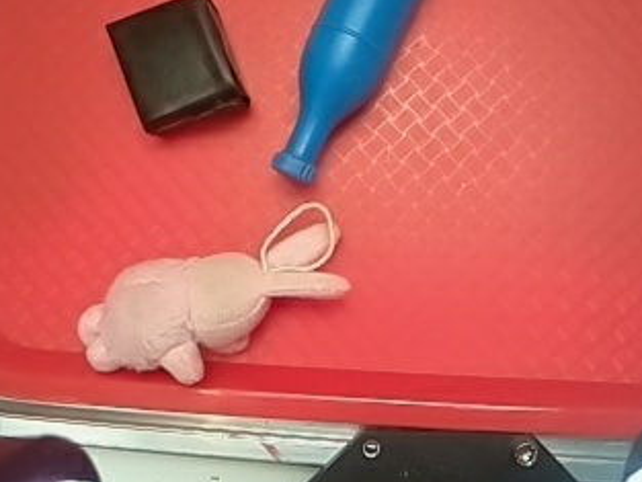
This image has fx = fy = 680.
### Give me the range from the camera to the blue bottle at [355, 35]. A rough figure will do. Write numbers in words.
Twenty-seven centimetres

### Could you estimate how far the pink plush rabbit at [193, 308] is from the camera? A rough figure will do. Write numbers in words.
Twenty-six centimetres

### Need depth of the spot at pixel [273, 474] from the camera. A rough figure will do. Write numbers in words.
Twenty-nine centimetres

